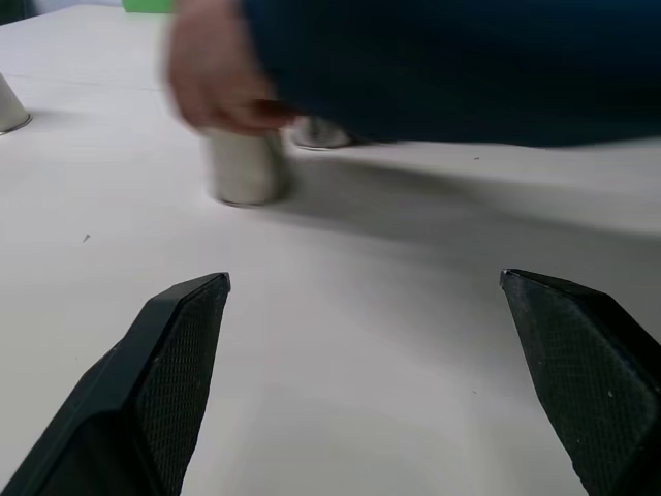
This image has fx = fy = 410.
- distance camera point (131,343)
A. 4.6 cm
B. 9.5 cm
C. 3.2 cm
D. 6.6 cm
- D. 6.6 cm
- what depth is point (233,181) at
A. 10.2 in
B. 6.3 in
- A. 10.2 in
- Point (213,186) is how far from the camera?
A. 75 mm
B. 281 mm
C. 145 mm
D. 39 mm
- B. 281 mm
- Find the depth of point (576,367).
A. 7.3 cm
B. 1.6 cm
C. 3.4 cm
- A. 7.3 cm
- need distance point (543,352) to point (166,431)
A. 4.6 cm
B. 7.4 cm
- B. 7.4 cm
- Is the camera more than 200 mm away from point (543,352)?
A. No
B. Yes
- A. No
